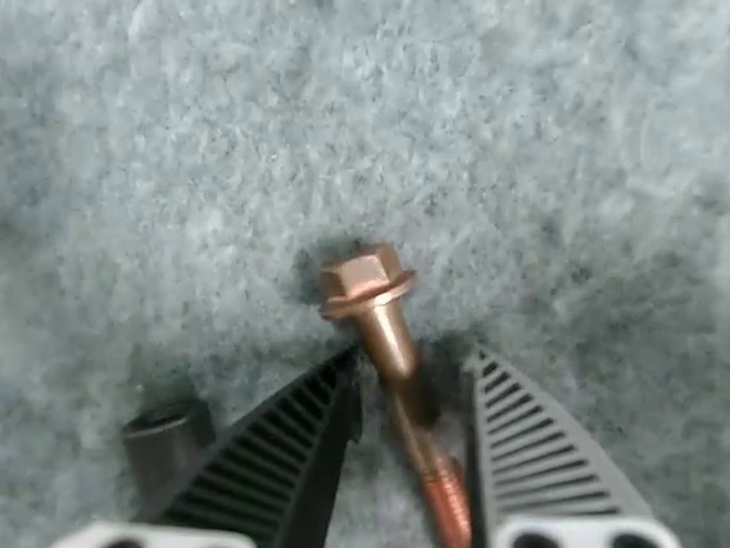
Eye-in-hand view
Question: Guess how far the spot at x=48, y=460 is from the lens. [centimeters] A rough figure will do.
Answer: 14 cm

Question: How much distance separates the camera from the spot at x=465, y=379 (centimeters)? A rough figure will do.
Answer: 11 cm

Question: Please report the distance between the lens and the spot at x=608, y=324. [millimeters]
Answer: 120 mm

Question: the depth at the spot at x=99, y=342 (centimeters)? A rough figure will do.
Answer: 14 cm

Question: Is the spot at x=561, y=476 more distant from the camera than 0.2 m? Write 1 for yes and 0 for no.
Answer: 0

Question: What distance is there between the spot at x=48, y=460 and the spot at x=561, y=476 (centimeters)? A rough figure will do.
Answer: 12 cm

